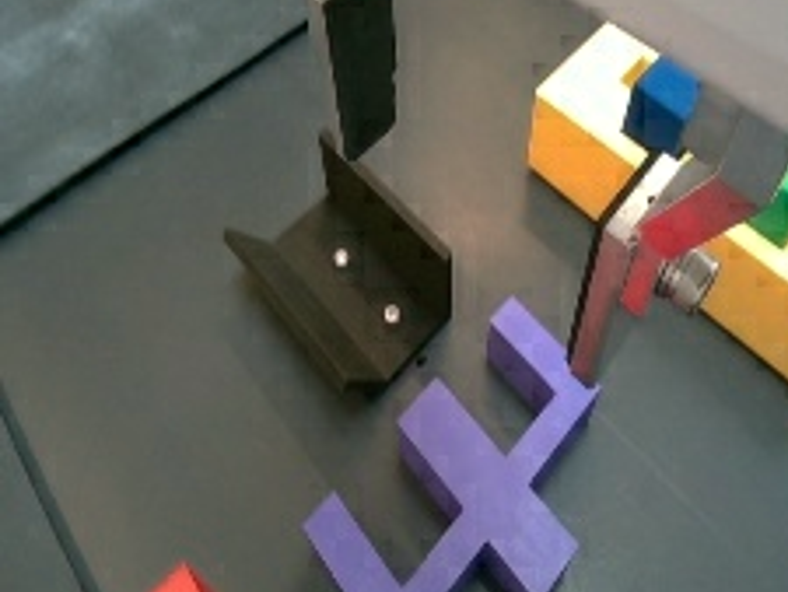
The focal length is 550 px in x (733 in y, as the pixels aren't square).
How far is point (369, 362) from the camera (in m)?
0.336
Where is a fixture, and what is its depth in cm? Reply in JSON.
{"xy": [351, 288], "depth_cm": 36.4}
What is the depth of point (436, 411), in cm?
29.8
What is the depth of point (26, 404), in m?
0.334
